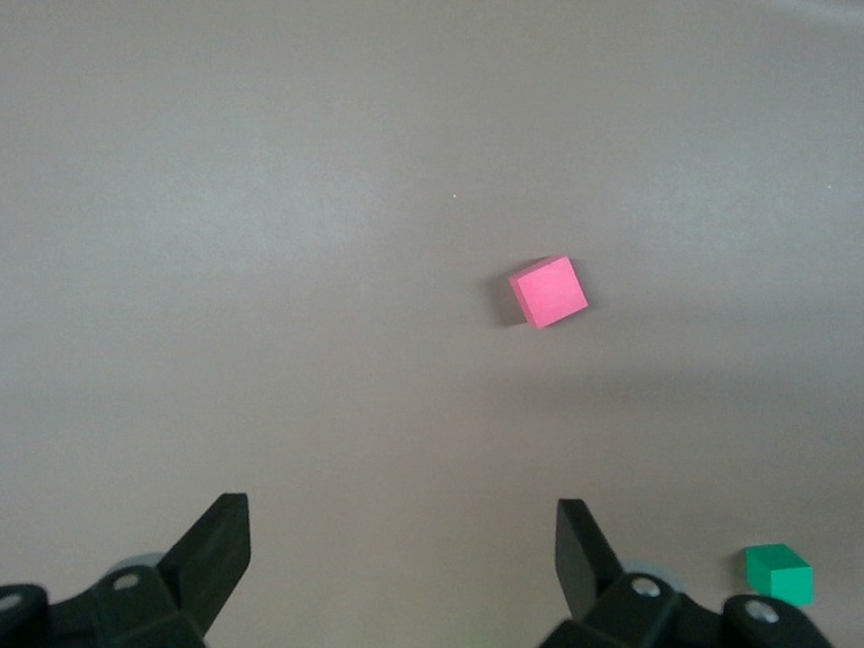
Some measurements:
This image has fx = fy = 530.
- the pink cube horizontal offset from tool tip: Right by 5.1 in
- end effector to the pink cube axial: 15.7 in
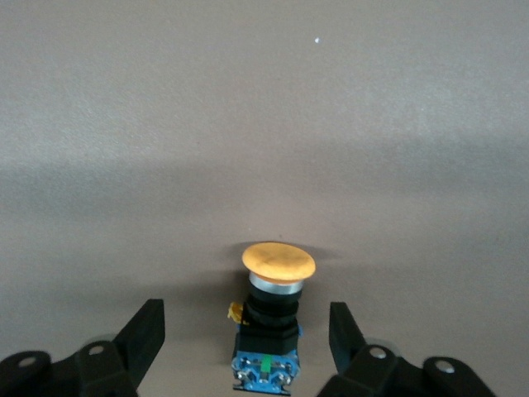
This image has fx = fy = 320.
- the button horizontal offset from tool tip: Right by 0.5 in
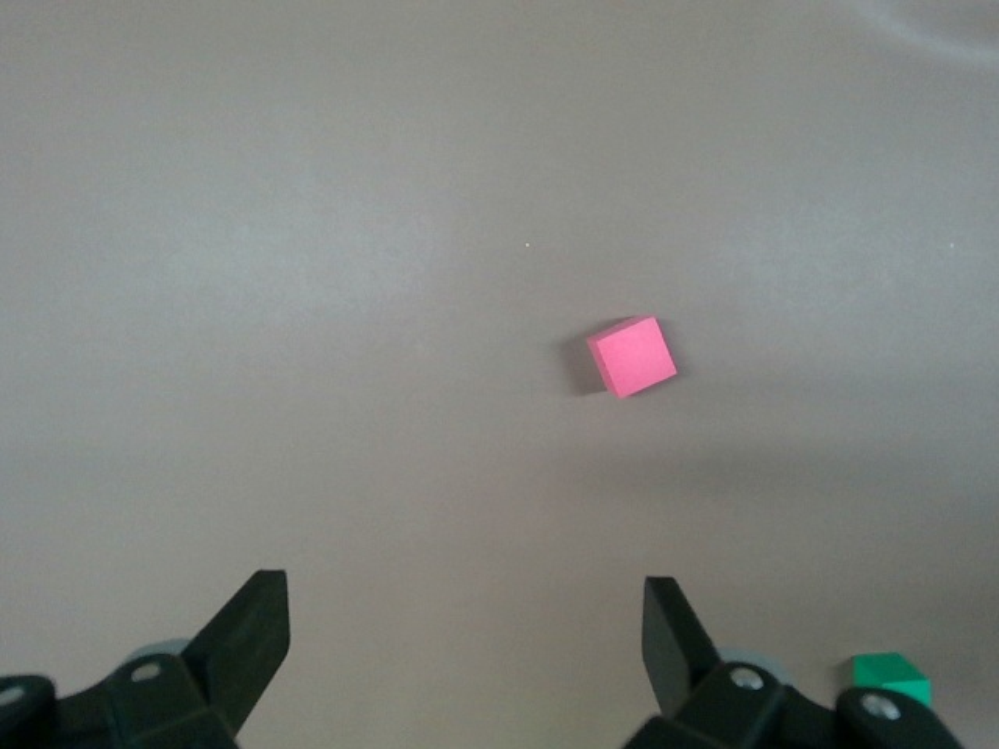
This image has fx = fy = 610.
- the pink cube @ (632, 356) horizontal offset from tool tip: Right by 5.1 in
